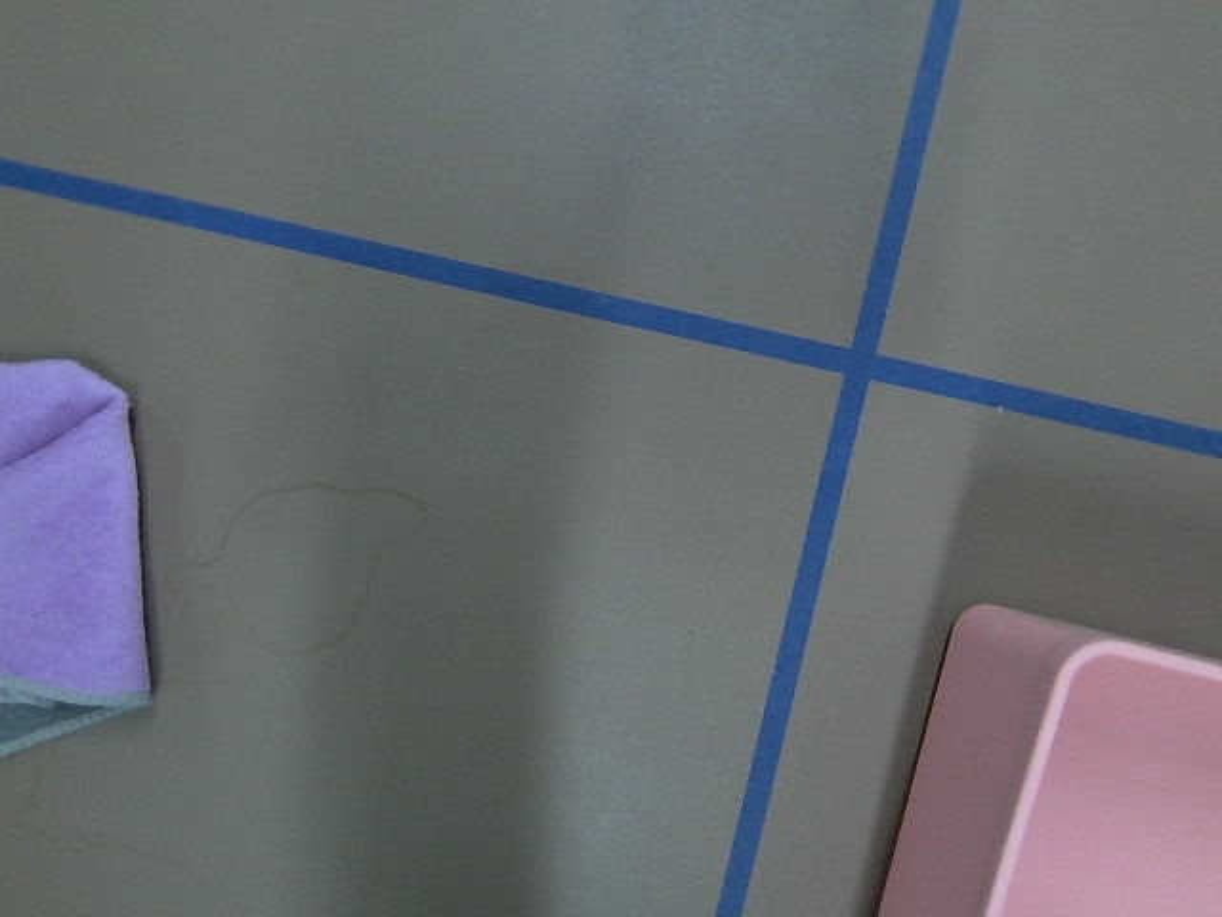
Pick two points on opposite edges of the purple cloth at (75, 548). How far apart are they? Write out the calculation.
Real size ~ 14.4 cm
Opposite edges: (75, 363), (75, 726)
Size in the image = 726 - 363 = 363 px
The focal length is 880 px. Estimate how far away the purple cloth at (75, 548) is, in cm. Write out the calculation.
Depth = focal length * real size / size in the image = 880 * 14.4 / 363 = 34.9 cm
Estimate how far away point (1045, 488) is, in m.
0.34
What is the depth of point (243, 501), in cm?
35.2
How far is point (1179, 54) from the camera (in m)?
0.34
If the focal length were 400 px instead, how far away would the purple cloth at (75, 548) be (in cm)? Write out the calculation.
Depth = focal length * real size / size in the image = 400 * 14.4 / 363 = 15.9 cm
